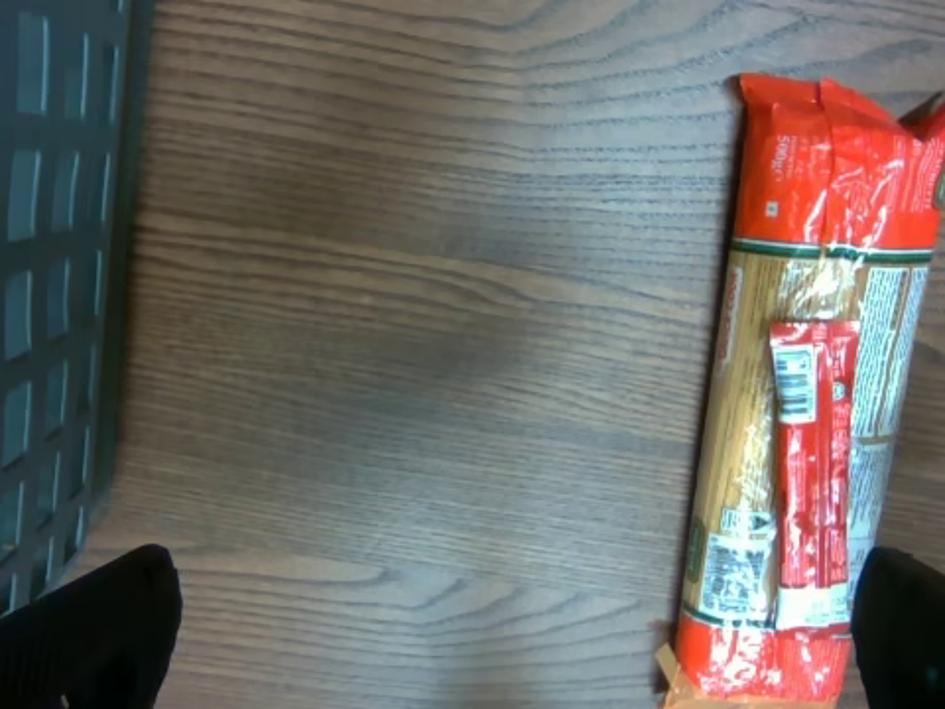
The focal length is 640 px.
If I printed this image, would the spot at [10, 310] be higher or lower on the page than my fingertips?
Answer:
higher
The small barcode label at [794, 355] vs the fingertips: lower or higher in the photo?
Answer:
higher
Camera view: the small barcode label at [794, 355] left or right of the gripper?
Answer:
right
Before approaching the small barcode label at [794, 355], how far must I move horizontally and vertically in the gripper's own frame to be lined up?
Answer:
0.122 m right and 0.046 m down
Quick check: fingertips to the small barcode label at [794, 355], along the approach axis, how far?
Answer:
0.172 m
